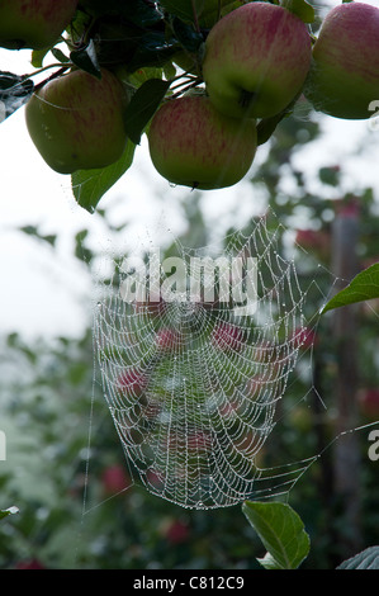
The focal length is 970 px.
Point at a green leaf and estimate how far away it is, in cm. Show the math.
Location: (99, 180)
Opposite edges: (76, 199), (134, 150)
Apparent span = sqrt((134 - 76)^2 + (199 - 150)^2) = 76 px
Actual span ≈ 5.6 cm
Distance from the camera = focal length * actual span / apparent span = 970 * 5.6 / 76 = 71.5 cm
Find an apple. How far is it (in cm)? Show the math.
Location: (199, 143)
Opposite edges: (151, 126), (251, 162)
Apparent span = sqrt((251 - 151)^2 + (162 - 126)^2) = 106 px
Actual span ≈ 7.0 cm
Distance from the camera = focal length * actual span / apparent span = 970 * 7.0 / 106 = 64.1 cm
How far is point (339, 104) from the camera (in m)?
0.627
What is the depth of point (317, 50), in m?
0.624
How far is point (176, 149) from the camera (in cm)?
63.3
